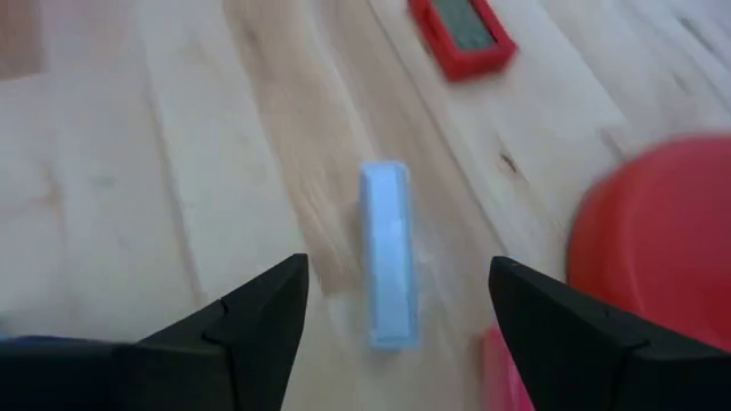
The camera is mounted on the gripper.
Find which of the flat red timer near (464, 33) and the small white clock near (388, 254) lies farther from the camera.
flat red timer
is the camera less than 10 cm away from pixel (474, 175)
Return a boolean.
False
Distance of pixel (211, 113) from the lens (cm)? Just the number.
17.3
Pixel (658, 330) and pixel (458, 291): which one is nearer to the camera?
pixel (658, 330)
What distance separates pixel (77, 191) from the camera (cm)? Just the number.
15.4
